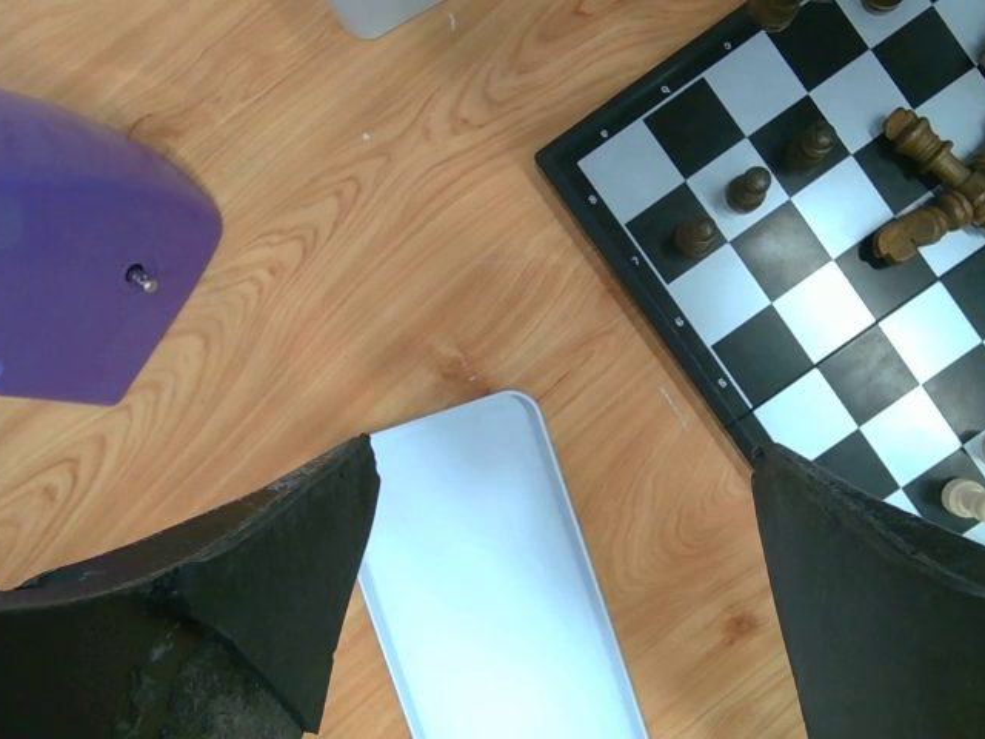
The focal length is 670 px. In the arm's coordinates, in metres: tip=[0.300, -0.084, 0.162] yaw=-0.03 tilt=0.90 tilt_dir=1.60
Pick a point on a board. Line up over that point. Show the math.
Board: pixel (864, 362)
Going straight down, the gripper lands at: (586, 416)
Error right in the image ≈ 0.117 m
Error up in the image ≈ 0.026 m
Image right, in the arm's axes = (cos(yaw), sin(yaw)) = (cos(-0.03), sin(-0.03)) = (1.000, -0.030)
Image up, in the arm's axes = (-sin(yaw), cos(yaw)) = (0.030, 1.000)
Move = error right * image right + error up * image up = 0.117 * (1.000, -0.030) + 0.026 * (0.030, 1.000) = (0.118, 0.022) m
New position = tip + move = (0.300, -0.084) + (0.118, 0.022) = (0.418, -0.062) m
Distance to move = sqrt(0.118^2 + 0.022^2) = 0.120 m
Lined up before the move (within 0.02 m)? 0.120 >= 0.02, so no
